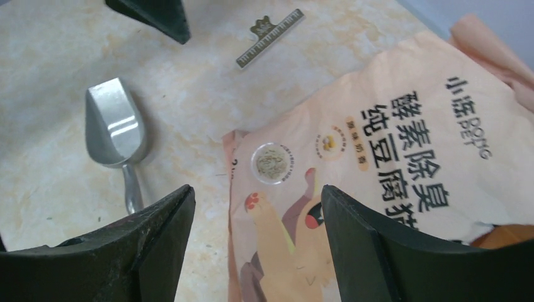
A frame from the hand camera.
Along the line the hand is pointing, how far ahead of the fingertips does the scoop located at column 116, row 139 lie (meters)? Still 0.195 m.
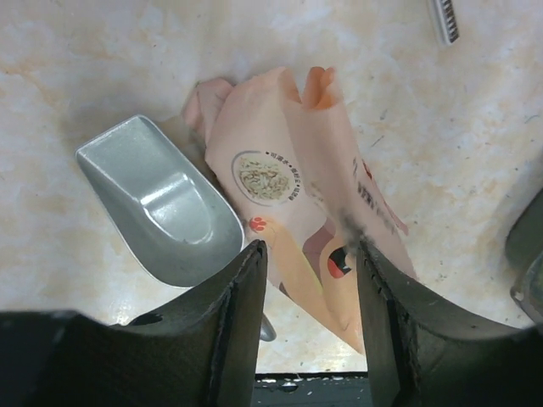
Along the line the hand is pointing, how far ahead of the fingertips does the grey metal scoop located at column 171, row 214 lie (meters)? Still 0.109 m.
